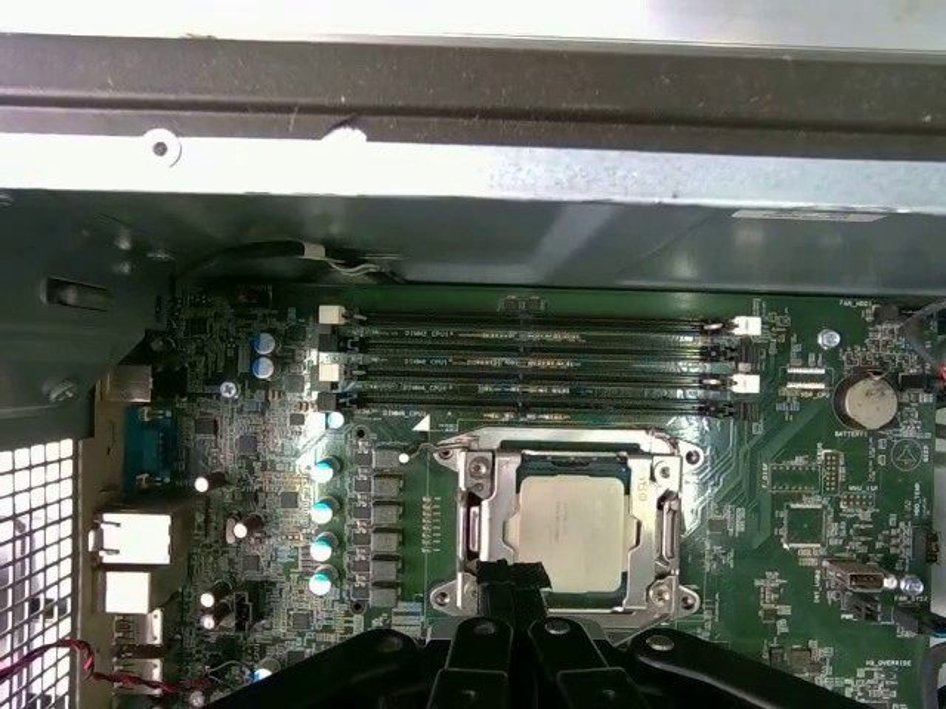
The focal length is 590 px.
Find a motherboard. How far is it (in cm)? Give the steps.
Position in the image: (707, 461)
Edge pixels: (192, 495), (931, 498)
Apparent span = √((931 - 192)² + (498 - 495)²) = 739 px
Physical span ≈ 28.3 cm
Depth = focal length · physical span / apparent span = 590 · 28.3 / 739 = 22.6 cm
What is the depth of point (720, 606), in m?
0.224
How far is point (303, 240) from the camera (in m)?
0.168
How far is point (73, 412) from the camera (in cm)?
18.1
